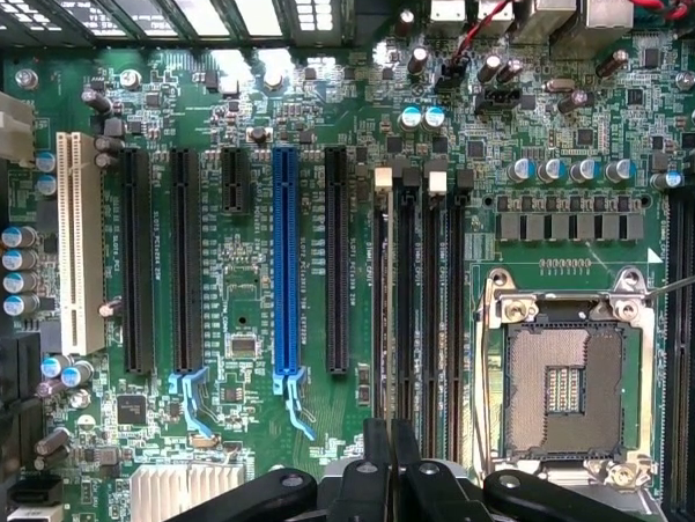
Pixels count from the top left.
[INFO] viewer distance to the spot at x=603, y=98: 0.188m
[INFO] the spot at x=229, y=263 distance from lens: 0.190m
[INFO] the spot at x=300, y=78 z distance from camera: 0.188m
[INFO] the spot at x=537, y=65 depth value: 0.187m
